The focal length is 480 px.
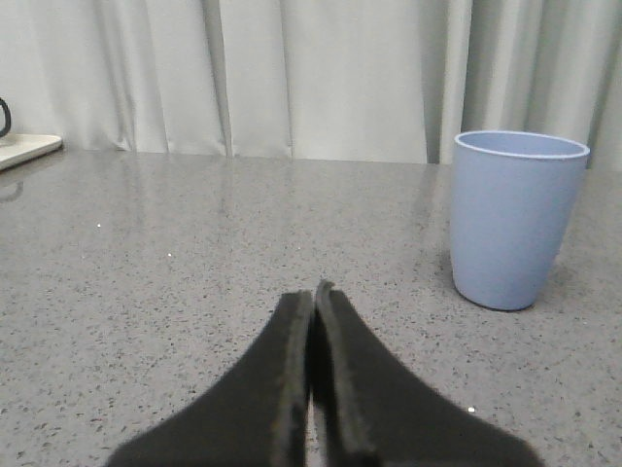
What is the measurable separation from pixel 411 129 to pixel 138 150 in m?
0.40

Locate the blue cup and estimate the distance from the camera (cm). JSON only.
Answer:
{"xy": [514, 218], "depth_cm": 28.1}

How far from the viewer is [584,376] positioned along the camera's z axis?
255 millimetres

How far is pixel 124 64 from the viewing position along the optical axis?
0.68 meters

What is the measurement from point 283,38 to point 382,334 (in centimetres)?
48.3

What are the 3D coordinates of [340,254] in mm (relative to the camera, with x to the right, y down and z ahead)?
(24, 35, 391)

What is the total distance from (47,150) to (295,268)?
0.49 metres

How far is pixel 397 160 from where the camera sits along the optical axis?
0.69 metres

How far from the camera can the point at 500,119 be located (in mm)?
675

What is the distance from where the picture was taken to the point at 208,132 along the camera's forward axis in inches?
27.12

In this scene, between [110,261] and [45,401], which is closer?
[45,401]

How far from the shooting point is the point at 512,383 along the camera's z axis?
248 mm

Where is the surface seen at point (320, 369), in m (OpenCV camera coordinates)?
(0.002, 0.032, 0.096)

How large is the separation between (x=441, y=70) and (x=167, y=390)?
568 mm

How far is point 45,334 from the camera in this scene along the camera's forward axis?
0.913 feet

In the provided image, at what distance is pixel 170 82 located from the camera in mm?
662

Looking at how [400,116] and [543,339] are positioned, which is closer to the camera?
[543,339]

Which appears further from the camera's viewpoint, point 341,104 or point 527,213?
point 341,104
